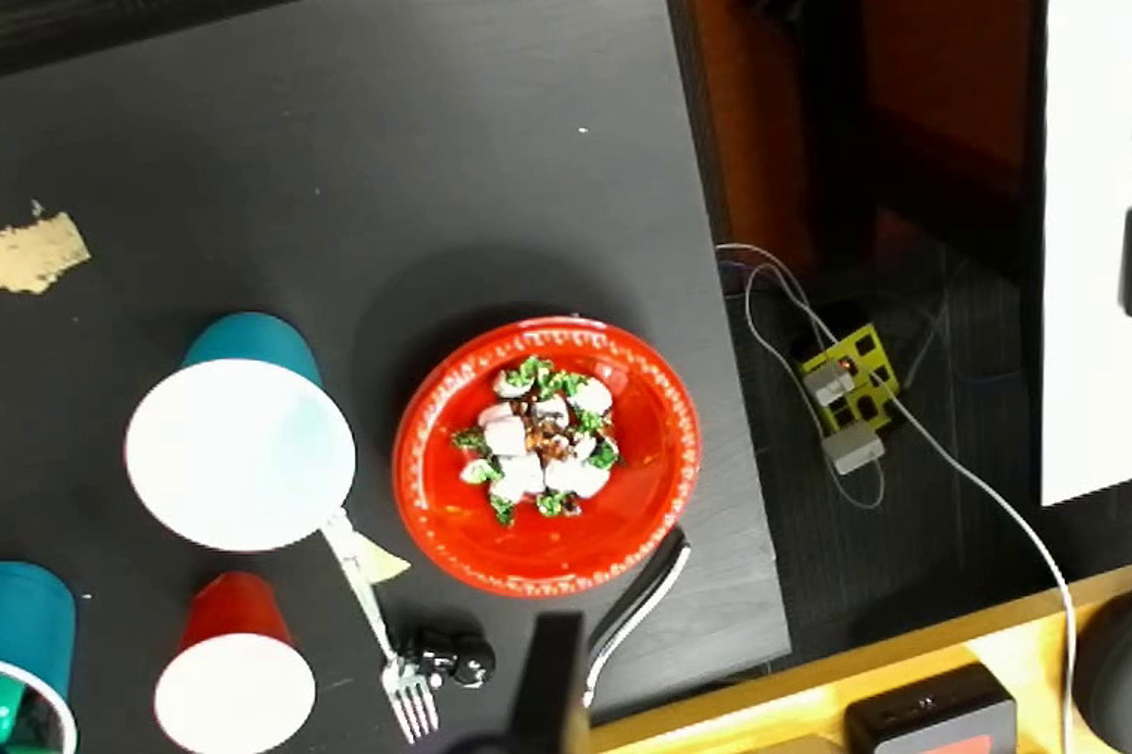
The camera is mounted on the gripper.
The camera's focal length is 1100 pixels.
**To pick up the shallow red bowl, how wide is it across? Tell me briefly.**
The physical width of the shallow red bowl comes out to 18.0 cm.

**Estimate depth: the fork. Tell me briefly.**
From the viewpoint of this photo, the fork is 75.1 cm away.

